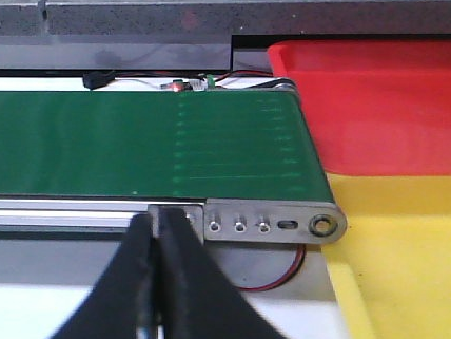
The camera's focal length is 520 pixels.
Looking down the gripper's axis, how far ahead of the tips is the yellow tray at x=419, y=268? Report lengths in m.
0.187 m.
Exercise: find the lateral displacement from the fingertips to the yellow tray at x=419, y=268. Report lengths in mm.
Right: 170 mm.
